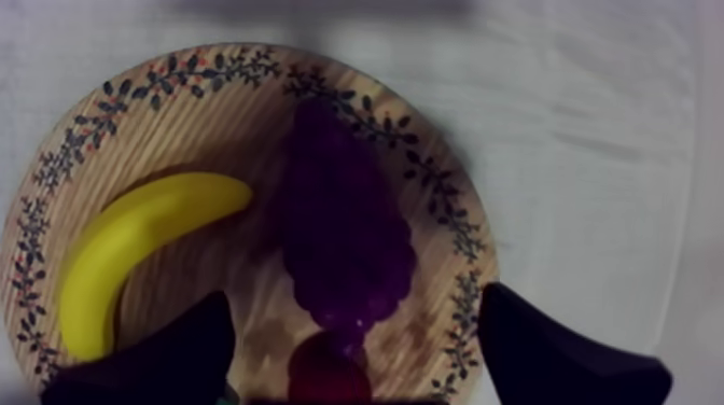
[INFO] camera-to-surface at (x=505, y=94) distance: 236mm
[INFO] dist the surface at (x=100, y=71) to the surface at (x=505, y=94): 228mm
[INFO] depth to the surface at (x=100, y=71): 175mm
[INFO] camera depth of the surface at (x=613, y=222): 278mm
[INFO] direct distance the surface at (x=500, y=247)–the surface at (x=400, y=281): 91mm
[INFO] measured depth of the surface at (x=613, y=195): 273mm
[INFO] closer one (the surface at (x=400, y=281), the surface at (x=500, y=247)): the surface at (x=400, y=281)
